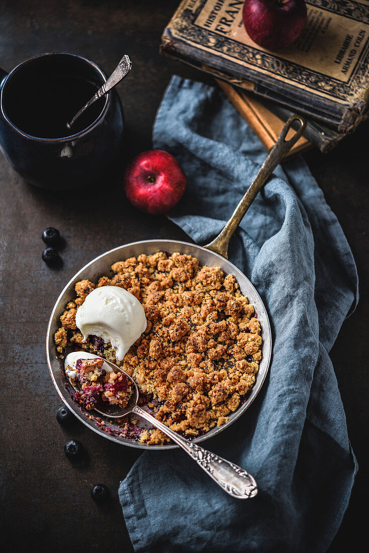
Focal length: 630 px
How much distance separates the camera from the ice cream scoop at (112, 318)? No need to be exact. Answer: Roughly 24 inches.
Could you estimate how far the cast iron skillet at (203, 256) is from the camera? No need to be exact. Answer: Looks like 27 inches.
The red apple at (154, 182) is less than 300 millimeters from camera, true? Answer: no
